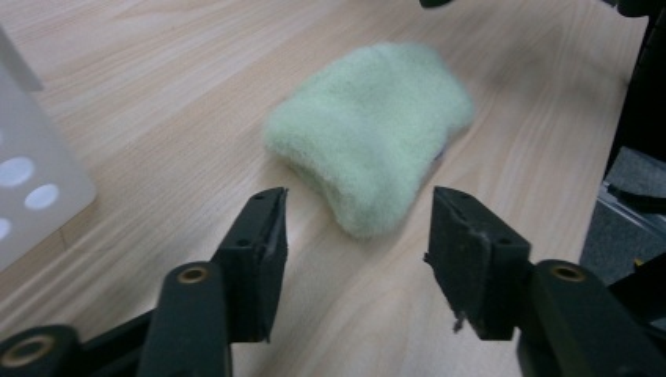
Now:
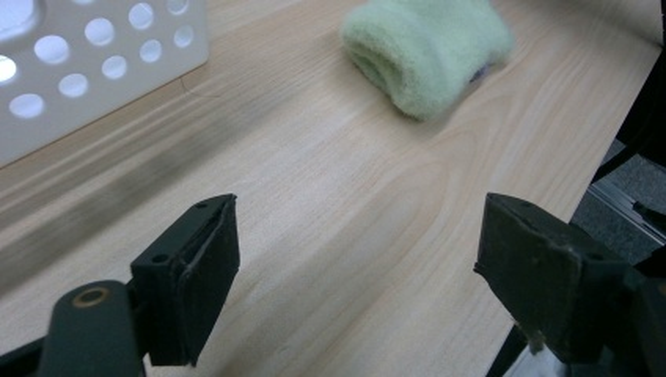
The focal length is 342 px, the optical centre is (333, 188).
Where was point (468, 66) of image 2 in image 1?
[423, 158]
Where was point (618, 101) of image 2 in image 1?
[592, 156]
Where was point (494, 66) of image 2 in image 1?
[454, 137]
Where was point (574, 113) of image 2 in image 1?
[547, 182]
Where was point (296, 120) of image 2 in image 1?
hidden
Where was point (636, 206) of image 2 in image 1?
[608, 189]
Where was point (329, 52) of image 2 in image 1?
[257, 152]
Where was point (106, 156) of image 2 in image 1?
out of view
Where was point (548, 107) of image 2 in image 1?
[519, 179]
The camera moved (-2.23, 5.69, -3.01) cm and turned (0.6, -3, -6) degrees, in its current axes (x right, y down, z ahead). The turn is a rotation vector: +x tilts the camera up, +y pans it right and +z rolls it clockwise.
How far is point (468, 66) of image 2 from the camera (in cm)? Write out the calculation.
Match in image 1: (423, 158)
Lens distortion: small
Without the rotation = (423, 158) rotated by (-0.6, 3, 6) degrees = (445, 172)
Disparity in y = 172 - 66 = 106 px
Pixels from centre = 172 - 188 = -16 px
Depth = (focal length · move down - pixels from centre · move ahead) / disparity = (342 · 5.69 - (-16) · (-3.01)) / 106 = (1945.98 - 48.16) / 106 = 1897.82 / 106 = 17.9 cm
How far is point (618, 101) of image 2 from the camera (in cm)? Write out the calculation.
Match in image 1: (592, 156)
Lens distortion: small
Without the rotation = (592, 156) rotated by (-0.6, 3, 6) degrees = (623, 188)
Disparity in y = 188 - 101 = 87 px
Pixels from centre = 188 - 188 = 0 px
Depth = (focal length · move down - pixels from centre · move ahead) / disparity = (342 · 5.69 - 0 · (-3.01)) / 87 = (1945.98 - 0) / 87 = 1945.98 / 87 = 22.4 cm
